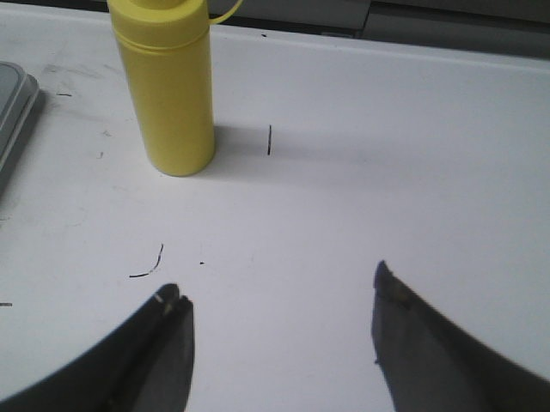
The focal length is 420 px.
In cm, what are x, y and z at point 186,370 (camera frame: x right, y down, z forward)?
(-2.2, 4.4, 10.8)

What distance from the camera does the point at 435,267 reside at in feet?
1.19

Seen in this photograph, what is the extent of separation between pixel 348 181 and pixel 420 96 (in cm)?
15.1

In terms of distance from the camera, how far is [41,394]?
6.5cm

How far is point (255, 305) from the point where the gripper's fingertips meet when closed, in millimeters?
222

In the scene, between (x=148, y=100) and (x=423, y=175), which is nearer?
(x=148, y=100)

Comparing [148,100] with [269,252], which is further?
[269,252]

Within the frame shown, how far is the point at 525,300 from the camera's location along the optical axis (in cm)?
35.4

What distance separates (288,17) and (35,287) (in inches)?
15.34

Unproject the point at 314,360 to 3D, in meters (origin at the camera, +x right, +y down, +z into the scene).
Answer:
(0.031, 0.121, 0.314)

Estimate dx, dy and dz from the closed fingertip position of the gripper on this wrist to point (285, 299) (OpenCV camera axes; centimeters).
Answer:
(0.8, 5.0, 22.0)

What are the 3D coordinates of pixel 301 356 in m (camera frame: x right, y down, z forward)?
(0.021, 0.119, 0.314)

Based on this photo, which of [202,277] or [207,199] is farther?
[207,199]

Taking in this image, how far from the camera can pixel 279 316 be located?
32.9cm

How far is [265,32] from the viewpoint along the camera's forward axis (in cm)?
50.4

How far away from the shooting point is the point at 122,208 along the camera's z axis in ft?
1.20

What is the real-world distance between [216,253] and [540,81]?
17.27 inches

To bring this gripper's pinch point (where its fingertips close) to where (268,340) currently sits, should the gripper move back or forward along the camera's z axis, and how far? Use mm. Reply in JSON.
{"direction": "forward", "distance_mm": 202}

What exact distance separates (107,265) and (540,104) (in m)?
0.49

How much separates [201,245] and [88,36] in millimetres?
287

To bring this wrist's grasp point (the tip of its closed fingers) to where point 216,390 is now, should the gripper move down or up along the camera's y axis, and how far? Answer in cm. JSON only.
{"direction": "down", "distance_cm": 10.4}

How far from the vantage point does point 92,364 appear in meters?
0.07

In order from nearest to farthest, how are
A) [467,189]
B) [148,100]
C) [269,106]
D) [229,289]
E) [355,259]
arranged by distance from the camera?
[148,100] → [229,289] → [355,259] → [467,189] → [269,106]

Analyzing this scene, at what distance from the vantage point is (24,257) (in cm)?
33.5

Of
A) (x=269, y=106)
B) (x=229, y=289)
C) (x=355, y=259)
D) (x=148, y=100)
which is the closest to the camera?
(x=148, y=100)

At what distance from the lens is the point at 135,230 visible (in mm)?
356

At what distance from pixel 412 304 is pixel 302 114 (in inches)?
14.41
